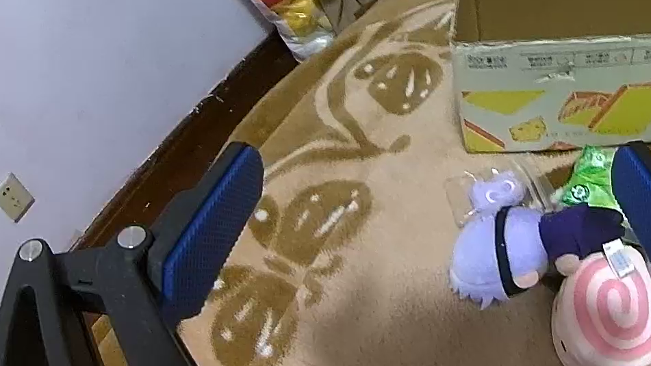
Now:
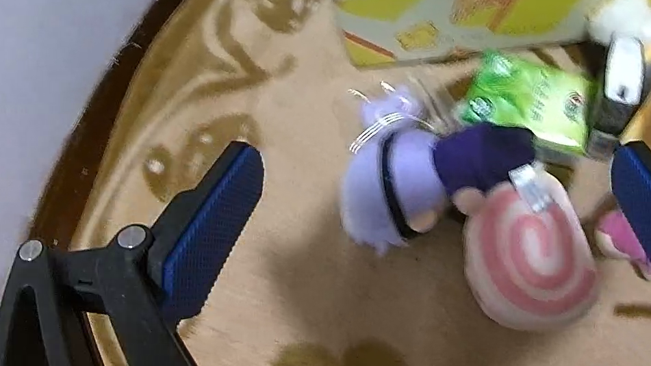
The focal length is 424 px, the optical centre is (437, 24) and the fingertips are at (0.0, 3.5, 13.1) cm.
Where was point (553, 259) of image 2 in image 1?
[631, 315]
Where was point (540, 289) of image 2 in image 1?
[618, 338]
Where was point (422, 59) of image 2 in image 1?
[527, 149]
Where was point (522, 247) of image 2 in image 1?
[606, 304]
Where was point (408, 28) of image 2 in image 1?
[521, 122]
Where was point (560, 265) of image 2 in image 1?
[636, 320]
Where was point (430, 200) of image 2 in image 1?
[535, 263]
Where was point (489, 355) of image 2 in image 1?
out of view
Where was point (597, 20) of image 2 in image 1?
out of view
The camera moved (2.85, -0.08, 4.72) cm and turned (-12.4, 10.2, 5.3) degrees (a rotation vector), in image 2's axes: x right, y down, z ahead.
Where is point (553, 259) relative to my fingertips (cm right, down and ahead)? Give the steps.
Same point in image 1: (631, 315)
Lens distortion: too large to triangulate
Depth by eye ≈ 16.1 cm
Right of the camera ≈ 5.1 cm
Down from the camera ≈ 10.4 cm
From the fingertips = (right, down, depth) - fingertips = (5.1, 10.4, 16.1) - (0.0, 3.5, 13.1) = (5.1, 6.9, 3.0) cm
Between the fingers? no
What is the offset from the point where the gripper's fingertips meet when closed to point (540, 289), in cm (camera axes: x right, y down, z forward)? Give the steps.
Same point in image 1: (618, 338)
Lens distortion: too large to triangulate
Depth by eye ≈ 15.2 cm
Right of the camera ≈ 4.4 cm
Down from the camera ≈ 11.4 cm
From the fingertips = (right, down, depth) - fingertips = (4.4, 11.4, 15.2) - (0.0, 3.5, 13.1) = (4.4, 7.9, 2.1) cm
Between the fingers? no
